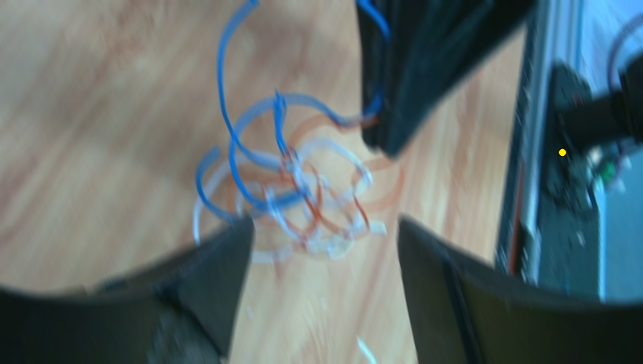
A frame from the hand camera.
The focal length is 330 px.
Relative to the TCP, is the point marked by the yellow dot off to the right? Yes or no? Yes
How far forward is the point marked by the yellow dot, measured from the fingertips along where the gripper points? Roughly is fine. ~20 cm
